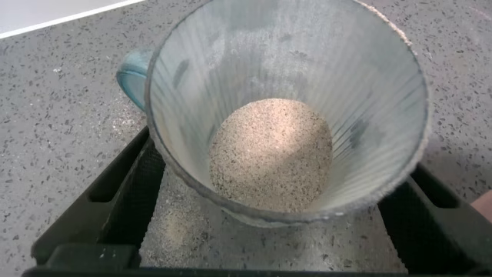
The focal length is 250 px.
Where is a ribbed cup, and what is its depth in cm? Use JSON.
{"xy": [361, 85], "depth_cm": 10.3}
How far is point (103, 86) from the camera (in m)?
0.206
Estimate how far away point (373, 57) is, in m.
0.092
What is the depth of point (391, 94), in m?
0.087
